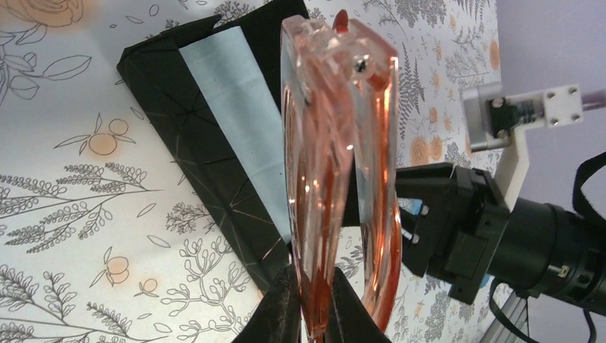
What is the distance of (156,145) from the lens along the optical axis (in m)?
0.165

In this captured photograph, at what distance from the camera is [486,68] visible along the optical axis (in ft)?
1.563

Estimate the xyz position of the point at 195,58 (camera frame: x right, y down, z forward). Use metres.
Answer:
(-0.061, -0.062, 0.171)

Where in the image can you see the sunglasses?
[336,179]

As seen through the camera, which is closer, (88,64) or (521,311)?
(88,64)

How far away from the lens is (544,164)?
0.537 m

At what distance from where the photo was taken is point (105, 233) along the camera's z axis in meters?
0.150

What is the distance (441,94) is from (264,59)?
276 millimetres

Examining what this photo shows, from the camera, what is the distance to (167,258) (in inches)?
6.67

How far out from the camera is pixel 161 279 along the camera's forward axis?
168 millimetres

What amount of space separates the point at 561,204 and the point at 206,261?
613 mm

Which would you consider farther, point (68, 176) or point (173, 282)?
point (173, 282)

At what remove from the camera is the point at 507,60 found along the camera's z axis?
54.7 centimetres

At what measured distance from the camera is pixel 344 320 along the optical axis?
0.060 metres

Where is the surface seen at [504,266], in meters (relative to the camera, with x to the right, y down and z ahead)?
(0.124, 0.059, 0.189)

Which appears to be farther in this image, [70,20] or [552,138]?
[552,138]

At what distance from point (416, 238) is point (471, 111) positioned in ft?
0.283

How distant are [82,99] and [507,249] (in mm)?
244
